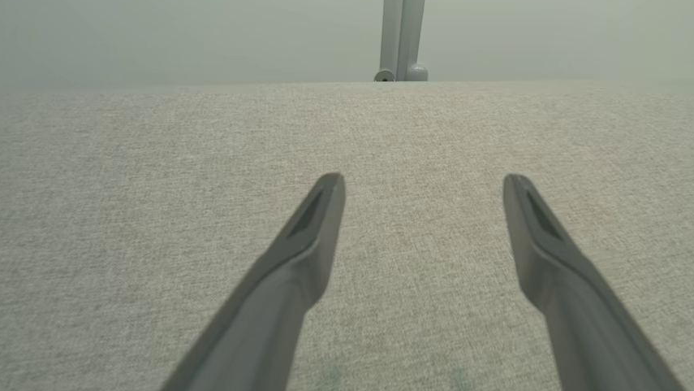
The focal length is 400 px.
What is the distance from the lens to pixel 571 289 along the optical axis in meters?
0.067

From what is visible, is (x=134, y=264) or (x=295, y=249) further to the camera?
(x=134, y=264)

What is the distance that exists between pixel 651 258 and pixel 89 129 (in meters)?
0.342

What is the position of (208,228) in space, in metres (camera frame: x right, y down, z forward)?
(-0.065, 0.016, 0.204)

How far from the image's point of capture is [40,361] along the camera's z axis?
0.157 metres

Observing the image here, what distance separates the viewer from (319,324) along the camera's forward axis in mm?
165

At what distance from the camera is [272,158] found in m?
0.249

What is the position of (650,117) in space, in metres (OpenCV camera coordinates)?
(0.272, -0.069, 0.311)

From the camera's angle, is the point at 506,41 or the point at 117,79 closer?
the point at 117,79

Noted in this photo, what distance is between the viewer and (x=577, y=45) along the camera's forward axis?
0.709 m

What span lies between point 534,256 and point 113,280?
17.2 centimetres

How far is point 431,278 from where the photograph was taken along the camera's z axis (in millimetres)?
180

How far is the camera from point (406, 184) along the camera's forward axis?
9.02 inches

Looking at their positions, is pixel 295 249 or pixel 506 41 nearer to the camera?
pixel 295 249

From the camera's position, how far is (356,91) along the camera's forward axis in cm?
34.4

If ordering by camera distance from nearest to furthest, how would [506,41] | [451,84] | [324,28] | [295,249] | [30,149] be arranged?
[295,249] < [30,149] < [451,84] < [324,28] < [506,41]

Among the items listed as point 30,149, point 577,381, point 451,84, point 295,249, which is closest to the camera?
point 577,381

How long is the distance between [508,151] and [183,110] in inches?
9.12

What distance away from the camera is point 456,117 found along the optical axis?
0.297m

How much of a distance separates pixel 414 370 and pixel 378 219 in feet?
0.259

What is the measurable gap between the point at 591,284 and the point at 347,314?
0.115 metres

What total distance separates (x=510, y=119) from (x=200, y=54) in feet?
1.638

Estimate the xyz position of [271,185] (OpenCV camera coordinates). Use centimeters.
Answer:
(-4.0, -0.6, 22.7)
